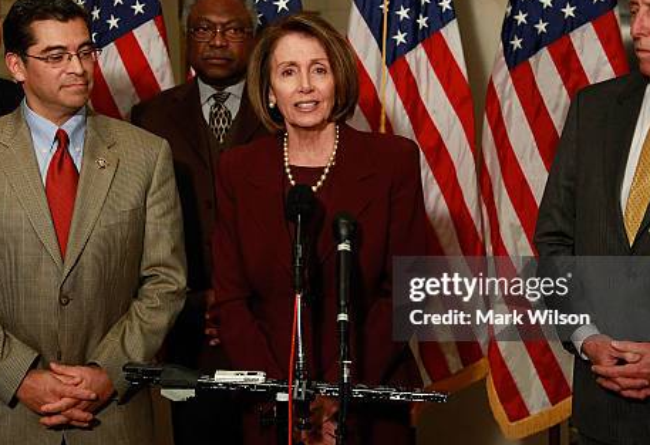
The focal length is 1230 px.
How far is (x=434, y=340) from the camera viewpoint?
13.8 feet

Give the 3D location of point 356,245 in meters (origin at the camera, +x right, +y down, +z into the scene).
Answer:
(0.08, 0.06, 3.04)

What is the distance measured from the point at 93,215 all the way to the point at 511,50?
1.85m

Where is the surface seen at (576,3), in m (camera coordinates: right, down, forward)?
(0.85, -0.74, 4.17)

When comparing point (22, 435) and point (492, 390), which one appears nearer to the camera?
point (22, 435)

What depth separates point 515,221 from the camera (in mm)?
4233

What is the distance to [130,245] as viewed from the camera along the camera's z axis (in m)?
3.02

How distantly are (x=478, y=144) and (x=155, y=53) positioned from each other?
4.65 feet

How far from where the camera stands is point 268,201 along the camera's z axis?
306 cm

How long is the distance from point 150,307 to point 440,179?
149 centimetres

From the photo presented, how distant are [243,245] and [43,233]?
0.49 metres

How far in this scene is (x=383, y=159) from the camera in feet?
10.1

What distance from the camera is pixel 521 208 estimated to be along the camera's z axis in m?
4.22

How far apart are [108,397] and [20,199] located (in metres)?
0.52

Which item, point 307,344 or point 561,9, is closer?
point 307,344

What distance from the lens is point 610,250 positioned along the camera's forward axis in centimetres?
296

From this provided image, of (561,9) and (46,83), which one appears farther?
(561,9)

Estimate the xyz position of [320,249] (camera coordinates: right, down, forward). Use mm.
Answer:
(-10, 66, 3017)

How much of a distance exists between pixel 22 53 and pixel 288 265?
83 centimetres

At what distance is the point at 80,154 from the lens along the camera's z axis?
3.05m

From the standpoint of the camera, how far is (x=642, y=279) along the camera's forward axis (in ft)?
9.66
